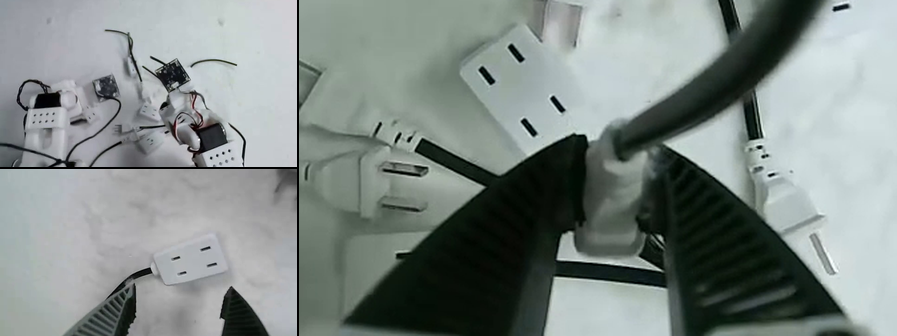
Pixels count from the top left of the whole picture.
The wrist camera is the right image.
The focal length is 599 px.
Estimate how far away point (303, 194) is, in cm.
20.1
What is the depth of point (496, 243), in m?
0.100
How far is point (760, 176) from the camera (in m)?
0.217
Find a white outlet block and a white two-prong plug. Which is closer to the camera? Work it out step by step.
White outlet block: at (525, 88), depth ≈ 19.6 cm
White two-prong plug: at (609, 216), depth ≈ 12.5 cm
Depths: 12.5 < 19.6
Answer: white two-prong plug
